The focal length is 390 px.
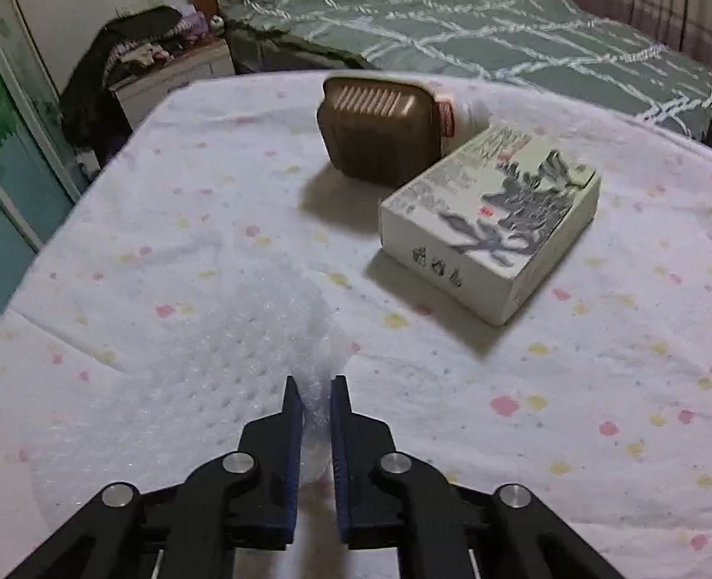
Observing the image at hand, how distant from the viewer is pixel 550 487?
0.119 meters

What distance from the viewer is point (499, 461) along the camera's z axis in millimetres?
129

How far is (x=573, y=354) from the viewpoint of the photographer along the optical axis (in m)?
0.152

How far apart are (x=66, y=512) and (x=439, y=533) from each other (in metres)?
0.167

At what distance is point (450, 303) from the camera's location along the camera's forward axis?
174 mm

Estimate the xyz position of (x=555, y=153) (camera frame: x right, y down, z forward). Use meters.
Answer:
(0.120, -0.080, 0.196)

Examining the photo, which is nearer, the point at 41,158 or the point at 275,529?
the point at 275,529

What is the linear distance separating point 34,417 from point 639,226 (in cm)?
37.7

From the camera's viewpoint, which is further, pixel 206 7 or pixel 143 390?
pixel 206 7

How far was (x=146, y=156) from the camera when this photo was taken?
29.4cm

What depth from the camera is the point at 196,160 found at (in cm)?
27.3

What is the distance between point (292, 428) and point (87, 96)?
198.1 centimetres

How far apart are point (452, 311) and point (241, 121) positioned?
9.47 inches

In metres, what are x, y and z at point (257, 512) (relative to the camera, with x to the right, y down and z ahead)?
(-0.019, 0.044, 0.065)

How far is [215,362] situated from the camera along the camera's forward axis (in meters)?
0.162

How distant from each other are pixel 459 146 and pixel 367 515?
0.667 feet

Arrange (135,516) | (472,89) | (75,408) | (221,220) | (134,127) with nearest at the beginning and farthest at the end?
1. (135,516)
2. (75,408)
3. (221,220)
4. (472,89)
5. (134,127)

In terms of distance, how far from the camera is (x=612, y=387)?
0.140 meters

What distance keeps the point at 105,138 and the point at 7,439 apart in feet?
6.144

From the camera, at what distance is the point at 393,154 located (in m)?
0.201

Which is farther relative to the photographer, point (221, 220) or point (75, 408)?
point (221, 220)

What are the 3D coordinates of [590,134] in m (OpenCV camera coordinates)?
(0.185, -0.118, 0.240)

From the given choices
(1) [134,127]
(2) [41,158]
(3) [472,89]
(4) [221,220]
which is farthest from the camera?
(1) [134,127]
